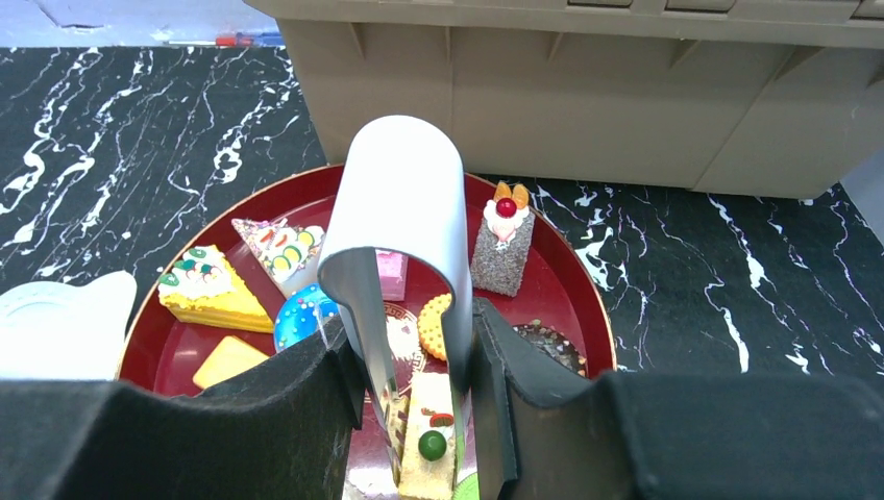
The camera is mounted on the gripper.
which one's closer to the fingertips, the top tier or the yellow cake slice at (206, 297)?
the yellow cake slice
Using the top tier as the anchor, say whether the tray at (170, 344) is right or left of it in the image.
left
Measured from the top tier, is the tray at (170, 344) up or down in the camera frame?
down
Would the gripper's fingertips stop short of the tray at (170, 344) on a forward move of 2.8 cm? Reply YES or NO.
YES
